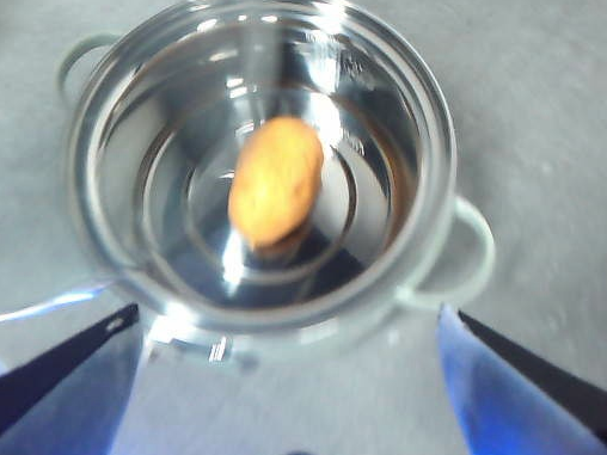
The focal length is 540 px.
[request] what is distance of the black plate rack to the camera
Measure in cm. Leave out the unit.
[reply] Not in the image
